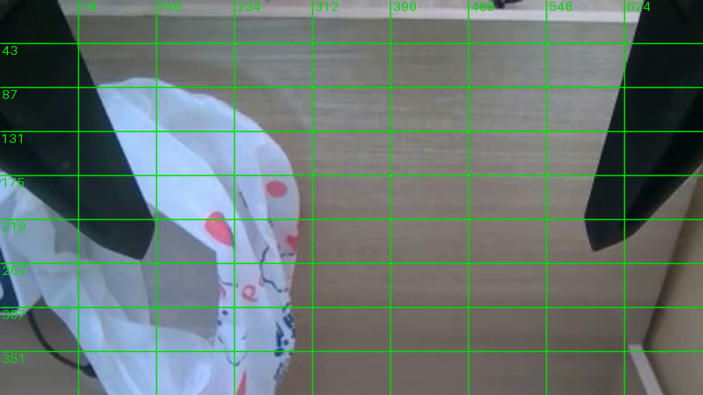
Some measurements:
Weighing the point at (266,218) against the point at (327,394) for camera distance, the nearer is the point at (266,218).
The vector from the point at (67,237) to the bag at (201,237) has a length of 18 cm.
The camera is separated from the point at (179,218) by 36 cm.
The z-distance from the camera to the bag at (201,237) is 36 cm.
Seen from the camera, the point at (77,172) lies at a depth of 11 cm.
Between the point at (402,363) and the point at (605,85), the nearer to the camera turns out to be the point at (605,85).
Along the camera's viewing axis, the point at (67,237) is 48 cm out.
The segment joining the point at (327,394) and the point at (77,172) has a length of 52 cm.
